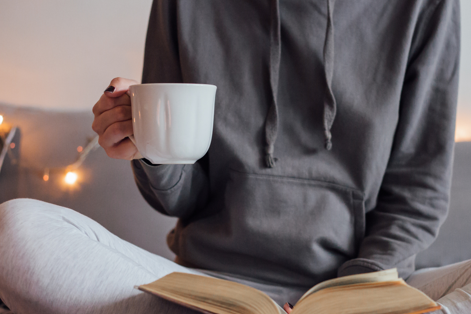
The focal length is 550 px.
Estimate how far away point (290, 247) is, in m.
0.776
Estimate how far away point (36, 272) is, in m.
0.549
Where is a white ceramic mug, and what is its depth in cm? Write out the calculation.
Pixel: (172, 120)
Endpoints: (133, 125), (212, 116)
Size in pixels = √((212 − 133)² + (125 − 116)²) = 80 px
Physical size ≈ 7.8 cm
Distance from the camera = focal length × physical size ÷ size in pixels = 550 × 7.8 ÷ 80 = 53.6 cm
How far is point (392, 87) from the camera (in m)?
0.812
